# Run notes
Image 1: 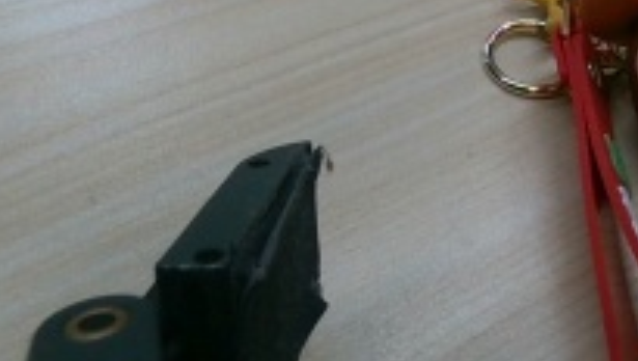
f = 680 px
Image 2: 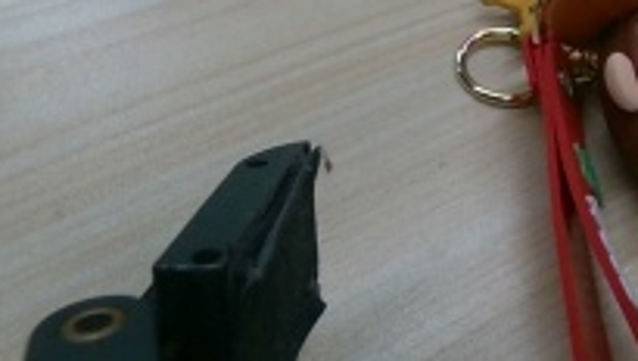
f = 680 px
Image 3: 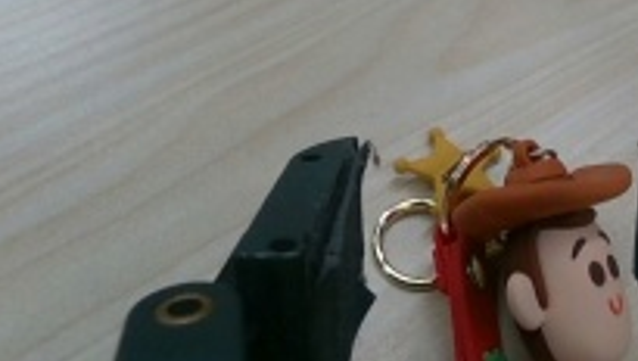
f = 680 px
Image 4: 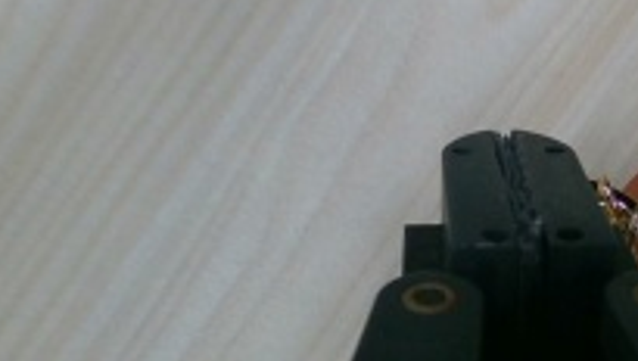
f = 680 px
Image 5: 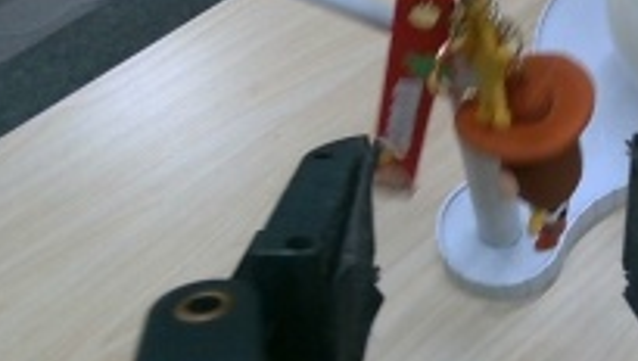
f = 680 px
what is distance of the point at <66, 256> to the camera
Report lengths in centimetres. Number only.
37.9

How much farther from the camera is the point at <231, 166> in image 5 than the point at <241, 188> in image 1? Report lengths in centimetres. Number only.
29.2

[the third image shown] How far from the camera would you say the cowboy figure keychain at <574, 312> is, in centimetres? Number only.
12.8

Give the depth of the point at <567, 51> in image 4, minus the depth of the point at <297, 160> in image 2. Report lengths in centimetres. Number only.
7.7

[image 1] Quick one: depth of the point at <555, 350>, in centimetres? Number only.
11.9

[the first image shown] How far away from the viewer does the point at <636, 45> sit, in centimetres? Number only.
12.6

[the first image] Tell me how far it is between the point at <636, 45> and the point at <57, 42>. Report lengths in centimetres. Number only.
12.8

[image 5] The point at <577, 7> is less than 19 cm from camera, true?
nope

